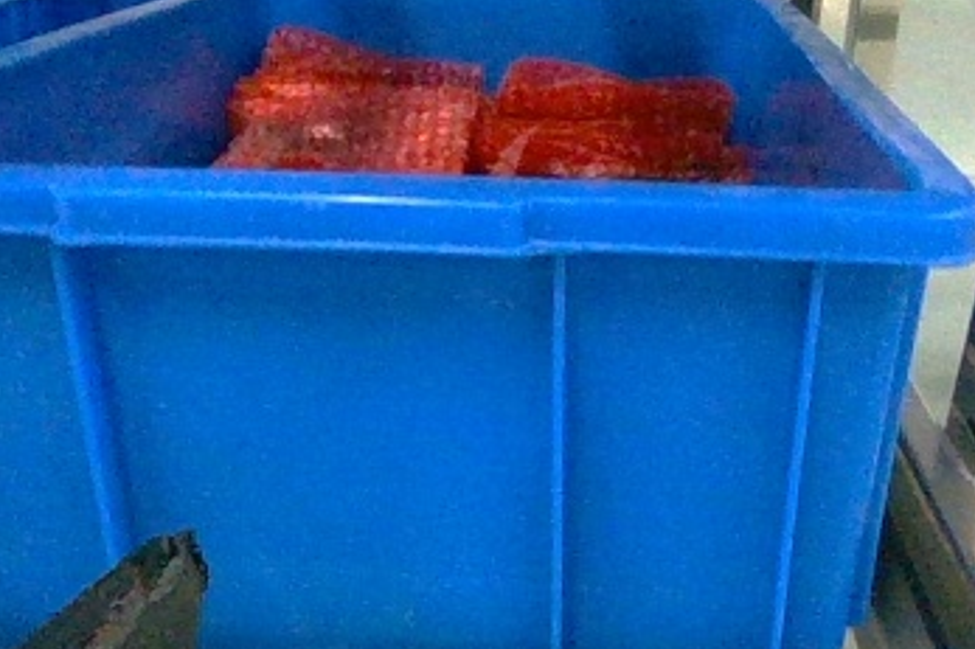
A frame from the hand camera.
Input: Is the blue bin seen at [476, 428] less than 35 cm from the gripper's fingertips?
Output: yes
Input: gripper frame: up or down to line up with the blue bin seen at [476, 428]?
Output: down
